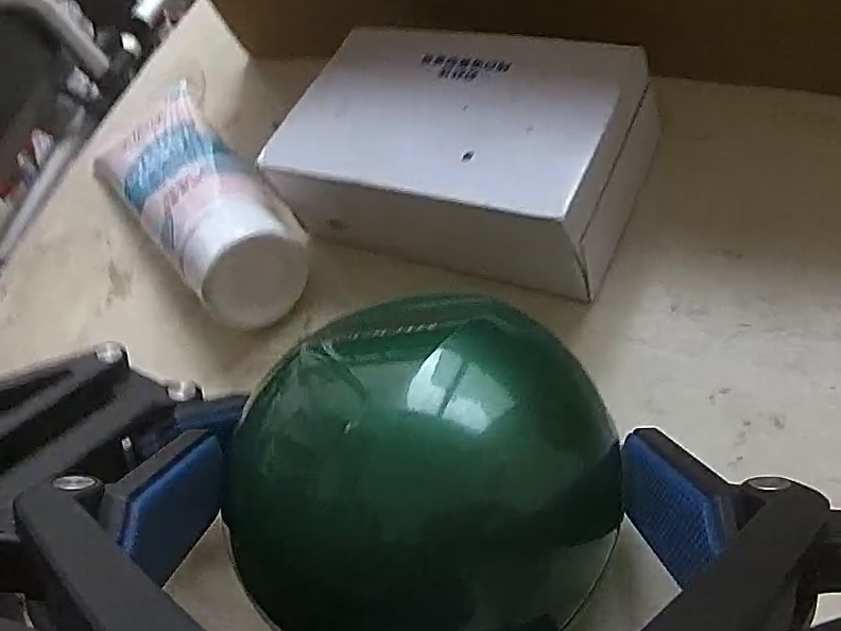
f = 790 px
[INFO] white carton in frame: Yes.
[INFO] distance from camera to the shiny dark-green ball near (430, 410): 105 mm.
